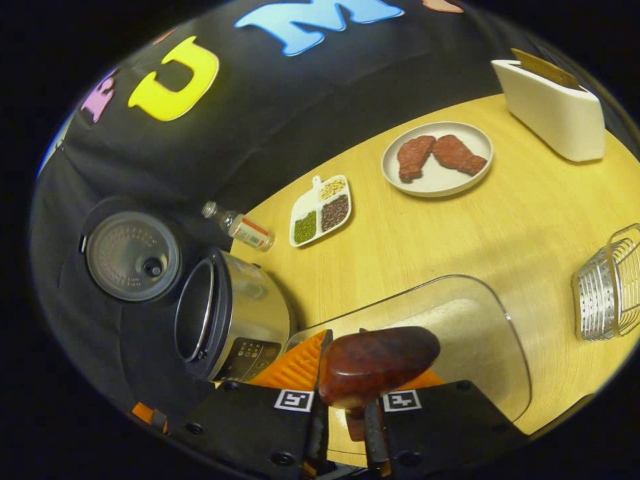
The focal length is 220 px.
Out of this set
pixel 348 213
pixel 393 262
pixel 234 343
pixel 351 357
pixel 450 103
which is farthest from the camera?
pixel 450 103

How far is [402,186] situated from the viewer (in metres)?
0.356

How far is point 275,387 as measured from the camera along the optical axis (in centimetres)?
7.5

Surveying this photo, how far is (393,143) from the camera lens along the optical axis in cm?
40.4

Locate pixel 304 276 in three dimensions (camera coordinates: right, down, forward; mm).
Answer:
(-32, 81, 416)

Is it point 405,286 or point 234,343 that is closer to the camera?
point 234,343

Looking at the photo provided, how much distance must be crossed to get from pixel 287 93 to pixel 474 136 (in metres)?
0.498

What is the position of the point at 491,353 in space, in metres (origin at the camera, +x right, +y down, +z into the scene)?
(0.178, 0.137, 0.140)

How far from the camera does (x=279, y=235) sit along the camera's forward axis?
1.826 ft

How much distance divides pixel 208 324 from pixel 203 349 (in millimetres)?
44

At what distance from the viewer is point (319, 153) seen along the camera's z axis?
0.651 m

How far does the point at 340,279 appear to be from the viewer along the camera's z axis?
0.355 m

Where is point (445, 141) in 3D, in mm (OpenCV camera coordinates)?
(237, -223, 324)

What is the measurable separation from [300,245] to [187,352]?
33.9 centimetres

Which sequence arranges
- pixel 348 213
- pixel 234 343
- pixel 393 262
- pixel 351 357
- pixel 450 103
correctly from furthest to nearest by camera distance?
pixel 450 103
pixel 348 213
pixel 393 262
pixel 234 343
pixel 351 357

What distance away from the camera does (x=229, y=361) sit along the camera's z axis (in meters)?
0.218

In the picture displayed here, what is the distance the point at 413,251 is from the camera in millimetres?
293

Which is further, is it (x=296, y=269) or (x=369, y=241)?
(x=296, y=269)

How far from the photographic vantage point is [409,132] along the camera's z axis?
38.8 centimetres

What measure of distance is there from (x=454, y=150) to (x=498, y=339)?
0.355m

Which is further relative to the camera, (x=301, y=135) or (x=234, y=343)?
(x=301, y=135)

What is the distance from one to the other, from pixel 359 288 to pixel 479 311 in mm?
184

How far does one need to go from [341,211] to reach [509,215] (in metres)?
0.305
